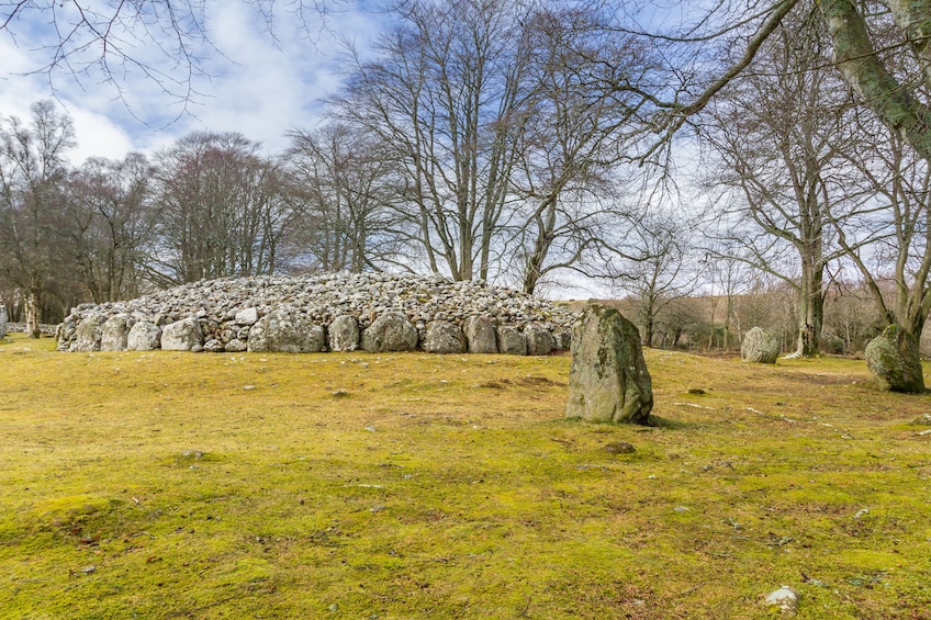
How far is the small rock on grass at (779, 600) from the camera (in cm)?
203.0
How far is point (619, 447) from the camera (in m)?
4.58
